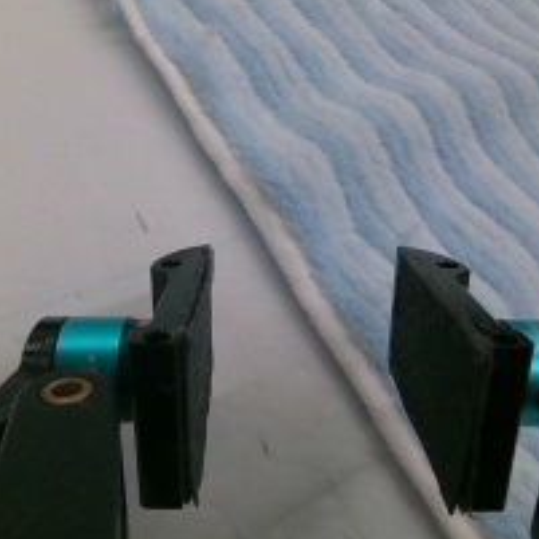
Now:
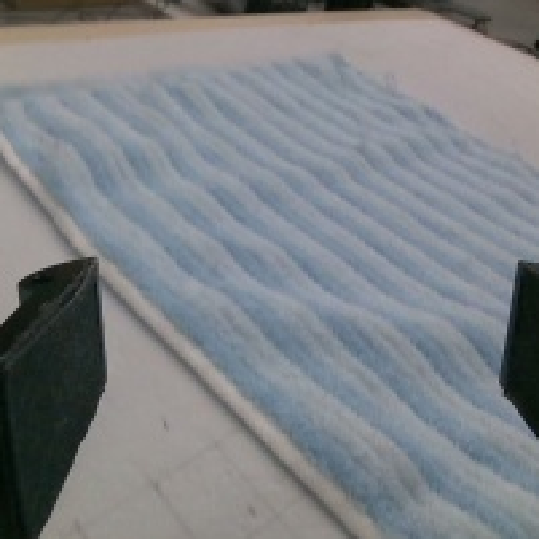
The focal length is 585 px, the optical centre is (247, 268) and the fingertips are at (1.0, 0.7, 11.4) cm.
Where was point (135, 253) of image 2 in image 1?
[310, 203]
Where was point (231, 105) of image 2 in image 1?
out of view
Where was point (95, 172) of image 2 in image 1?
[252, 74]
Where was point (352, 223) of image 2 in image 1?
out of view
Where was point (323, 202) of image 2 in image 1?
out of view
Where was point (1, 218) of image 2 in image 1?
[107, 109]
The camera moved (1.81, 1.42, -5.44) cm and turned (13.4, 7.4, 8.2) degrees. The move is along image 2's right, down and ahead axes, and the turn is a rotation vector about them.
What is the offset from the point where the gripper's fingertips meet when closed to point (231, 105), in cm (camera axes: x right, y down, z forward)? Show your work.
In image 1: out of view, so can't triangulate
Estimated depth: about 32.2 cm
Right of the camera = (x - centre x) * depth / focal length = (231 - 247) * 32.2 / 585 = -0.9 cm
Down from the camera = (y - centre y) * depth / focal length = (105 - 268) * 32.2 / 585 = -9.0 cm
From the fingertips = (right, down, depth) - fingertips = (-0.9, -9.0, 32.2) - (1.0, 0.7, 11.4) = (-1.9, -9.7, 20.8) cm
Between the fingers? no
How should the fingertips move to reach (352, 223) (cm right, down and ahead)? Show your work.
In image 1: out of view, so can't triangulate
Estimated depth: about 25.3 cm
Right of the camera = (x - centre x) * depth / focal length = (352 - 247) * 25.3 / 585 = 4.5 cm
Down from the camera = (y - centre y) * depth / focal length = (223 - 268) * 25.3 / 585 = -1.9 cm
From the fingertips = (right, down, depth) - fingertips = (4.5, -1.9, 25.3) - (1.0, 0.7, 11.4) = (3.5, -2.6, 13.9) cm
Between the fingers? no
